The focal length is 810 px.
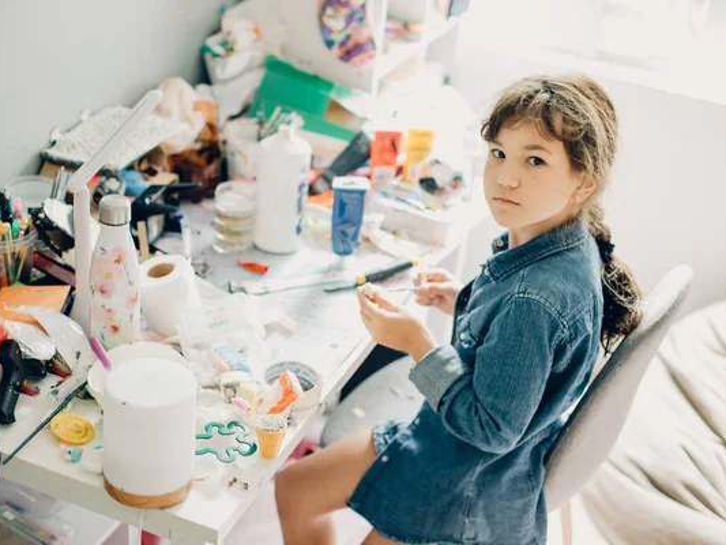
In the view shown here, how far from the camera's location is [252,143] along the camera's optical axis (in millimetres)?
1653

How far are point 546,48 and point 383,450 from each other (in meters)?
1.51

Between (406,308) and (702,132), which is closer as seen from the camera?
(406,308)

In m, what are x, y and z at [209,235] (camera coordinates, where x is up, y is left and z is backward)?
(0.07, 0.29, -1.50)

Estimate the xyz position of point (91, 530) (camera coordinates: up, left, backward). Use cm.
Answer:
(-47, 49, -147)

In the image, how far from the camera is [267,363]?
1178 millimetres

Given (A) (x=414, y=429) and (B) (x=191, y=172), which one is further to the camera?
(B) (x=191, y=172)

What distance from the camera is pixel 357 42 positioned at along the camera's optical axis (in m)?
1.71

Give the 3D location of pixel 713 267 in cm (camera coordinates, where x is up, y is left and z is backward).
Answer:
(1, -91, -211)

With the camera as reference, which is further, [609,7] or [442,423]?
[609,7]

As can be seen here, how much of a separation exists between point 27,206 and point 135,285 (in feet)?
1.12

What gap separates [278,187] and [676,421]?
100 centimetres

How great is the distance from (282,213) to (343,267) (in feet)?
0.48

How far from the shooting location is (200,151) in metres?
1.62

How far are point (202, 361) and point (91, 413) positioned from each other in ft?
0.56

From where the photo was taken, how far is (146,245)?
4.38 ft

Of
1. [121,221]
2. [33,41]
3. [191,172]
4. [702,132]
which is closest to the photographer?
[121,221]

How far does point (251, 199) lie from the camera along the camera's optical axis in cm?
153

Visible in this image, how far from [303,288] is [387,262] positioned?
7.4 inches

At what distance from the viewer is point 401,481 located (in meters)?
1.16

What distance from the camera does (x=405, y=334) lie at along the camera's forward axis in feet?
3.80

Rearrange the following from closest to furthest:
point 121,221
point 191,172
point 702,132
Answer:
point 121,221 < point 191,172 < point 702,132

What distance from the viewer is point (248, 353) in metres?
1.17
